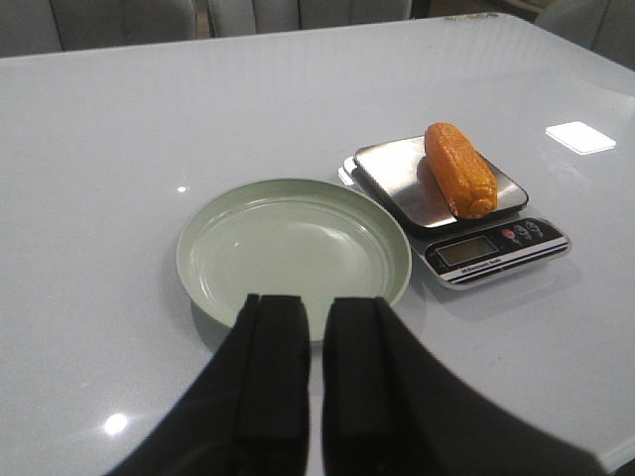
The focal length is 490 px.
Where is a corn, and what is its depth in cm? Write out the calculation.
Position in the image: (466, 180)
Edges: (437, 181), (481, 157)
Apparent size = √((481 − 437)² + (181 − 157)²) = 50 px
Actual size ≈ 4.4 cm
Distance from the camera = focal length × actual size / apparent size = 490 × 4.4 / 50 = 43.1 cm
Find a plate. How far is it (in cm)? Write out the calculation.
Position in the image: (314, 240)
Edges: (180, 237), (408, 277)
Apparent size = √((408 − 180)² + (277 − 237)²) = 231 px
Actual size ≈ 19.3 cm
Distance from the camera = focal length × actual size / apparent size = 490 × 19.3 / 231 = 40.9 cm
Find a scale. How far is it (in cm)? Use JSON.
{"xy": [468, 253], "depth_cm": 42.6}
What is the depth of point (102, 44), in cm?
102.1
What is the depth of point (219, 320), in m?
0.349
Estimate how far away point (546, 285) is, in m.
0.437
